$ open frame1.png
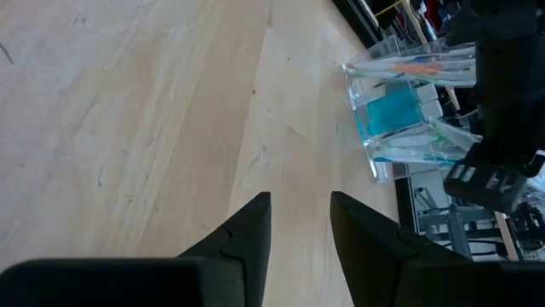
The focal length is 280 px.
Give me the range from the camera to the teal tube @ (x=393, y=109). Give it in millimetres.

373

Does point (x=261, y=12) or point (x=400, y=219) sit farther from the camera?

point (x=400, y=219)

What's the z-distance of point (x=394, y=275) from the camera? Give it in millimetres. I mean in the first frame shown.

60

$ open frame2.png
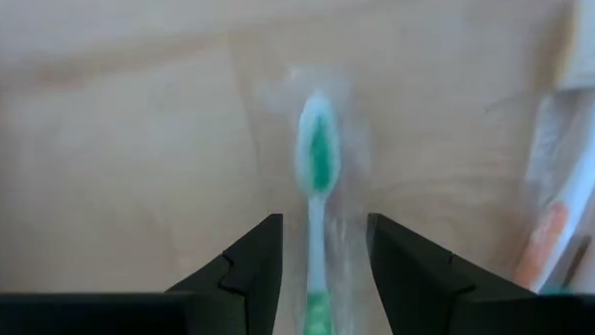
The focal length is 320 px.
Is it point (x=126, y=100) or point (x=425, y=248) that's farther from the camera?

point (x=126, y=100)

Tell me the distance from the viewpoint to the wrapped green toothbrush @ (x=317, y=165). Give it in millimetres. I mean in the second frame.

109

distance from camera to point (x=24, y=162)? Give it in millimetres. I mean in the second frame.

123

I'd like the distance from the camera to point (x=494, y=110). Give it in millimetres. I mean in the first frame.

240

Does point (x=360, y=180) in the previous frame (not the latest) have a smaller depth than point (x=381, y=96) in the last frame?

No.

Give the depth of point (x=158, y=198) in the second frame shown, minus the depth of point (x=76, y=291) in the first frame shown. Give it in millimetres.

83

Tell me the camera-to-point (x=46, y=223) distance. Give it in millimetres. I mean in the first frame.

110

